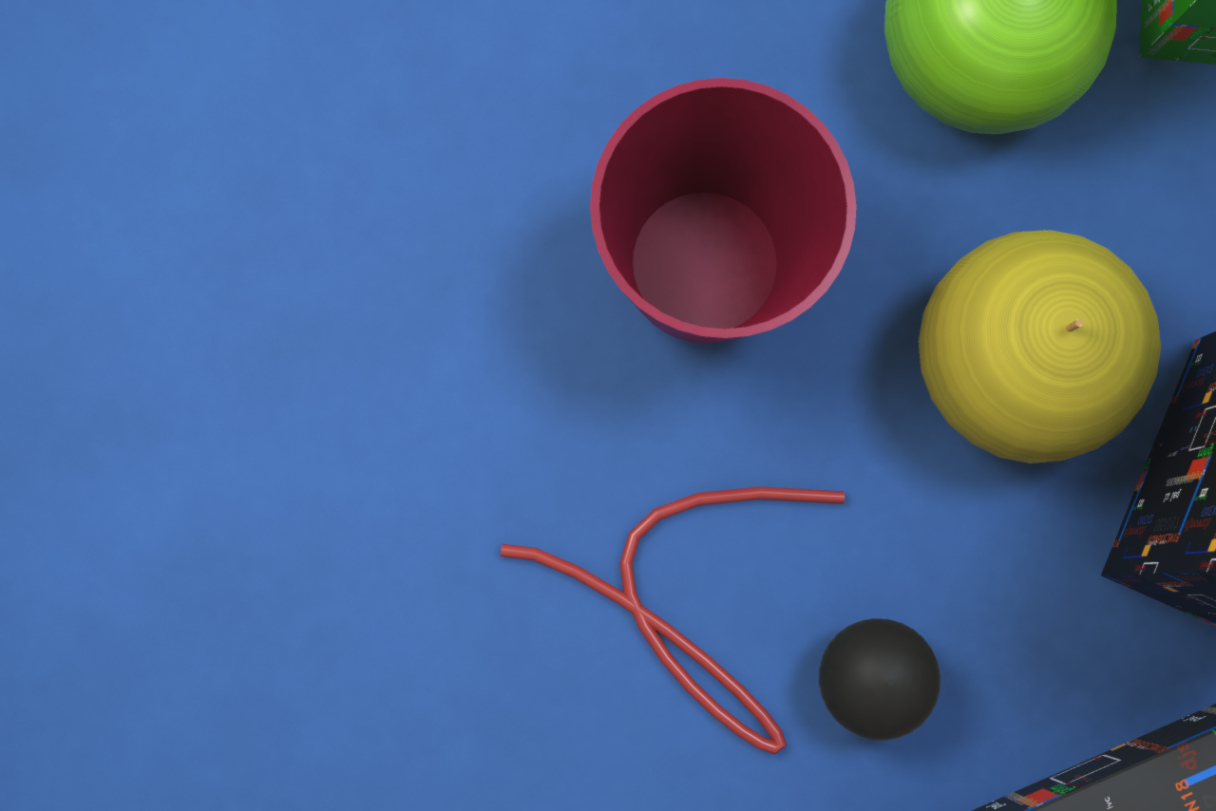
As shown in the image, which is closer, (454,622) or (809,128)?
(809,128)

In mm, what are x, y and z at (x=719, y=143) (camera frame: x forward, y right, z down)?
(546, 40, -93)

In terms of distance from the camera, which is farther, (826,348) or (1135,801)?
(826,348)

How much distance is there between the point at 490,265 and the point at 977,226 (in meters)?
0.19

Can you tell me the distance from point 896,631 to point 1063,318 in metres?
0.12

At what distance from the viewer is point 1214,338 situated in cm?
56.5

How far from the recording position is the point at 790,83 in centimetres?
59.8

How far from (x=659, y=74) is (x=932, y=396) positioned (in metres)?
0.17

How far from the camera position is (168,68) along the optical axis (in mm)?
597

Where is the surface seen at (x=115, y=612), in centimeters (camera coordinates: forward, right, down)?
(57.1, -18.3, 7.7)

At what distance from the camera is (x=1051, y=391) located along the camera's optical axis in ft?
1.68

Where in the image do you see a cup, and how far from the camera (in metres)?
(722, 209), 0.587 metres

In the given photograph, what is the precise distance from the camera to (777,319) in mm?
496

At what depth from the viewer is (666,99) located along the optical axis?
1.656ft

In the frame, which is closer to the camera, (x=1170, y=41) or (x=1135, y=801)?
(x=1135, y=801)

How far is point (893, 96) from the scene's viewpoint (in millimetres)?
598

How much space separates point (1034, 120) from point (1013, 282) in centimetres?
7.2

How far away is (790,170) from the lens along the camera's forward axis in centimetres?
53.9
